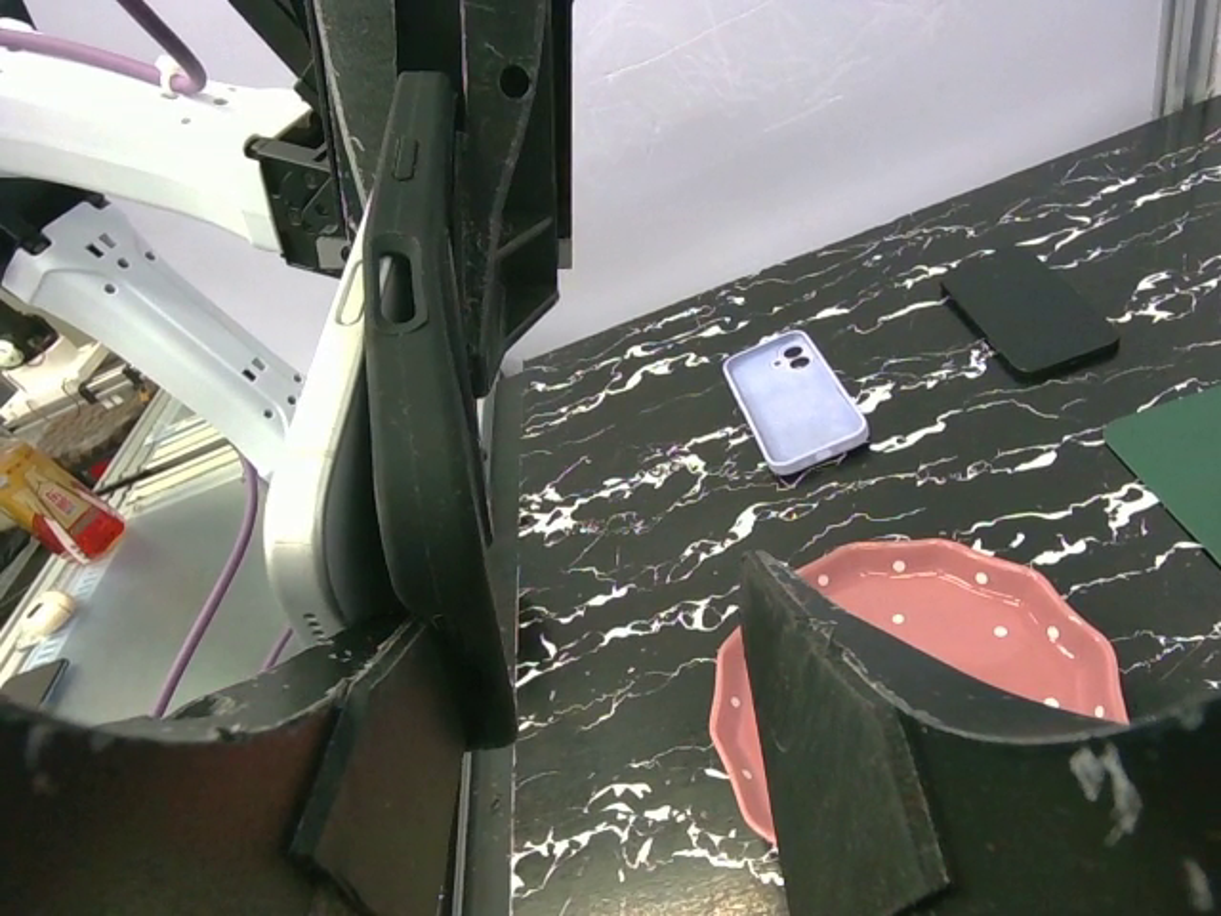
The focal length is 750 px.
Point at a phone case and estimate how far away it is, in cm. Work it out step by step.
Location: (804, 418)
Endpoints: (749, 423), (839, 380)
Span in pixels = √((839 - 749)² + (423 - 380)²) = 100 px
Real span ≈ 7.6 cm
Depth = focal length × real span / span in pixels = 750 × 7.6 / 100 = 57.0 cm
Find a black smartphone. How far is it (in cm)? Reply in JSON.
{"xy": [1040, 325], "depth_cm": 54.0}
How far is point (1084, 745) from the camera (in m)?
0.04
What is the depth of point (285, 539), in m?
0.10
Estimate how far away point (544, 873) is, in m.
0.40
